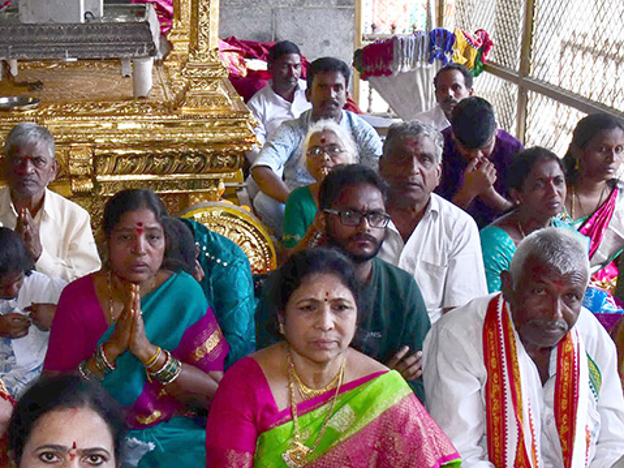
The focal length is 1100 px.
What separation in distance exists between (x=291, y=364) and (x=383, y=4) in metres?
7.41

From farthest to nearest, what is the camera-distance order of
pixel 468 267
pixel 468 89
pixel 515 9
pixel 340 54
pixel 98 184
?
pixel 340 54 > pixel 515 9 > pixel 468 89 > pixel 98 184 > pixel 468 267

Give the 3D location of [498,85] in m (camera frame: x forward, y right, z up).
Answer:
(8.07, 1.30, 1.05)

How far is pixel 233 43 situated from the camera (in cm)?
878

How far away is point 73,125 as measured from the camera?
495 centimetres

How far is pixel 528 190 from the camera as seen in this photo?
13.7 feet

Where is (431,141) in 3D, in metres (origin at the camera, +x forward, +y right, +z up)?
(4.10, 0.43, 0.34)

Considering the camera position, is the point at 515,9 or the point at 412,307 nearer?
the point at 412,307

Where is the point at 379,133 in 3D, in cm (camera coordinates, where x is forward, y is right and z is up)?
(704, 41, 63)

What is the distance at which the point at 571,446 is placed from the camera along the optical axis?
311cm

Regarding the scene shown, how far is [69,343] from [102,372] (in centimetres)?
16

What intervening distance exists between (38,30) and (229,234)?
1.69m

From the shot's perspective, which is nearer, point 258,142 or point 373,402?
point 373,402

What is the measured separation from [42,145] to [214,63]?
51.6 inches

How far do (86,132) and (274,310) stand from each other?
2351 mm

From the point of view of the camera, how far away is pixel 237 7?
916 cm

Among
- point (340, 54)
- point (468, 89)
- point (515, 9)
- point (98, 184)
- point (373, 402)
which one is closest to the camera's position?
point (373, 402)

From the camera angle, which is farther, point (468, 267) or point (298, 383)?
point (468, 267)

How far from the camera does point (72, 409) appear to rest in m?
1.96

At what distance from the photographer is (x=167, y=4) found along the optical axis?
8.67 meters

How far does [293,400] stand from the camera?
106 inches

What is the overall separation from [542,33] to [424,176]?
11.2 ft

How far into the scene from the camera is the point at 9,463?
84.4 inches
